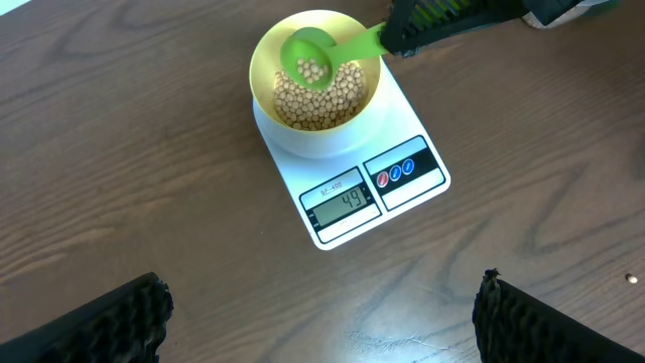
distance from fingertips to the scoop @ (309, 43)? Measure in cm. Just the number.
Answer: 19.3
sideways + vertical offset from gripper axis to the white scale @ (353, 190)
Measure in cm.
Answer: right 2.9, down 8.0
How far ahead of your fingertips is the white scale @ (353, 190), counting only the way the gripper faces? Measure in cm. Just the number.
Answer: 22.1
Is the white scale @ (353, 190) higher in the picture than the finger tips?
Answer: yes
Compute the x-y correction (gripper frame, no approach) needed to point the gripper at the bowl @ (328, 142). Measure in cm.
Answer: right 0.3, down 3.0
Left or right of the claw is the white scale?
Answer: right
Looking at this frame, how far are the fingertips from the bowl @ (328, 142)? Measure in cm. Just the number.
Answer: 22.3
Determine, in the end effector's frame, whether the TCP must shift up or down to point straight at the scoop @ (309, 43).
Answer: up
